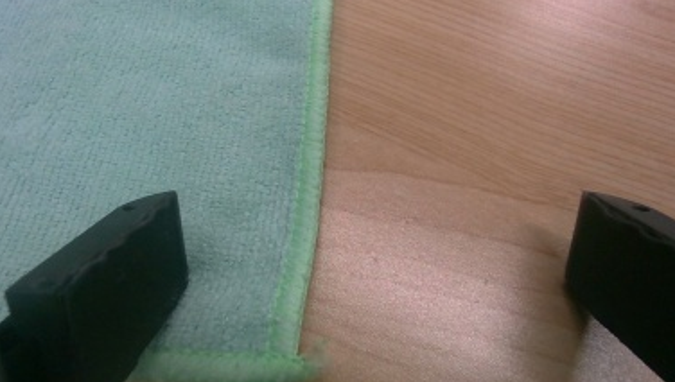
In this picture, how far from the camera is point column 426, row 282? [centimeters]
9.7 centimeters.

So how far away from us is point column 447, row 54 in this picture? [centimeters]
12.7 centimeters.

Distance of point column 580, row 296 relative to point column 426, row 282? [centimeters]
3.5 centimeters.

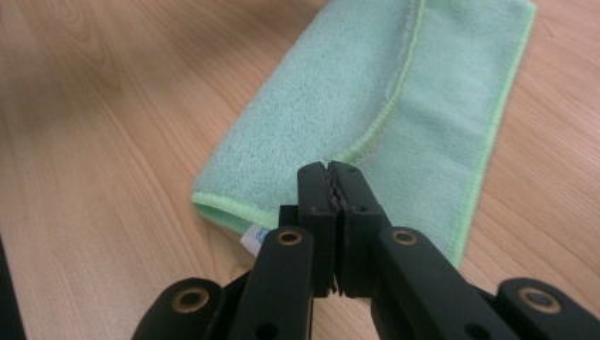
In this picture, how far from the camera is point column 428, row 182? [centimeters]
17.8 centimeters.

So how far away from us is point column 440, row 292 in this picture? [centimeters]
5.4 centimeters.

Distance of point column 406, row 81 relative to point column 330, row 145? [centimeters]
8.0 centimeters.

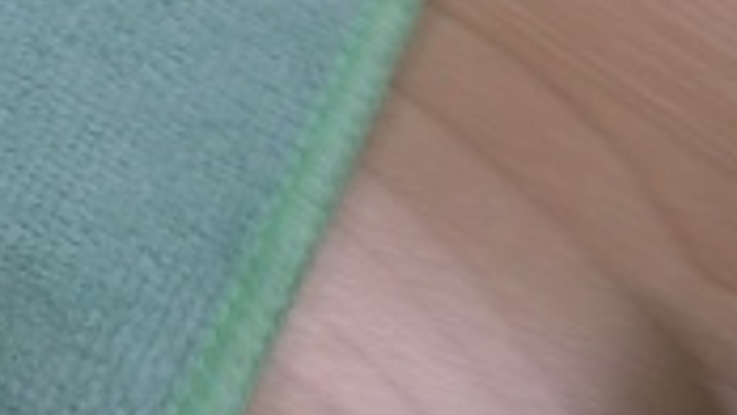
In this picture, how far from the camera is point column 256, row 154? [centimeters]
11.1 centimeters.

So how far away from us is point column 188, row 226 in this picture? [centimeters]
10.6 centimeters.

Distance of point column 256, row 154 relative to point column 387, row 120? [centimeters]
1.7 centimeters.

